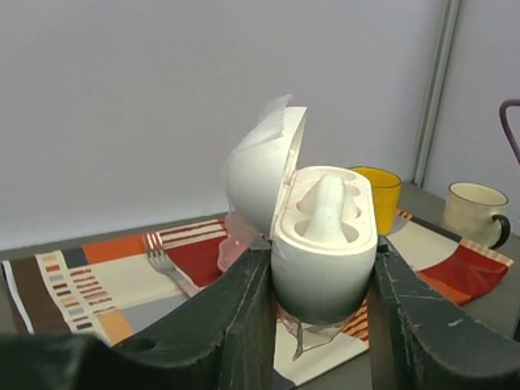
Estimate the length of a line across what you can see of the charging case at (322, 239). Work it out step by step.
True span ≈ 5.1 cm
Edges: (262, 121), (357, 307)
Span in the image = √((357 − 262)² + (307 − 121)²) = 209 px
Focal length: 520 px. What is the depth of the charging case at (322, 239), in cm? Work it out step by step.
Distance = focal length × true span / span in the image = 520 × 5.1 / 209 = 12.7 cm
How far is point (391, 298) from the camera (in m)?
0.097
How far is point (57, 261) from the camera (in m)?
0.590
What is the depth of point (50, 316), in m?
0.513
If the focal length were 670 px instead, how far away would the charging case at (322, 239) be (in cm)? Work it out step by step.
Distance = focal length × true span / span in the image = 670 × 5.1 / 209 = 16.3 cm
